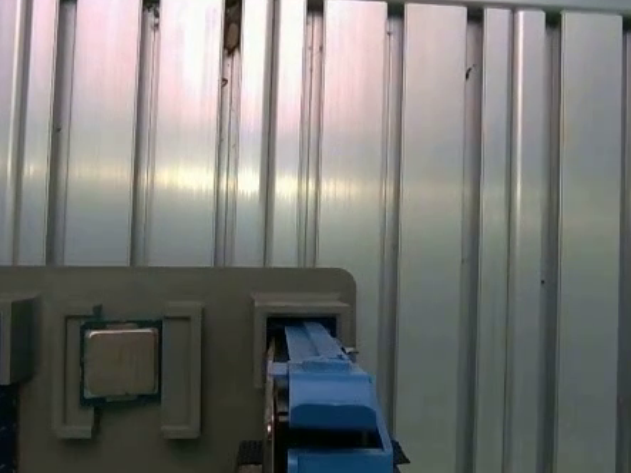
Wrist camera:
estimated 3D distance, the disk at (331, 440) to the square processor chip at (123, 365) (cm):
16
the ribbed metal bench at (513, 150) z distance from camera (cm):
29
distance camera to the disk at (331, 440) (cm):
11
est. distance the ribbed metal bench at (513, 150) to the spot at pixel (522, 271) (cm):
6
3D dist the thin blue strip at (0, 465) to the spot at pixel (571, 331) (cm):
27
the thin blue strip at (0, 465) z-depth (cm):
24
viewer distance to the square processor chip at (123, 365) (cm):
25
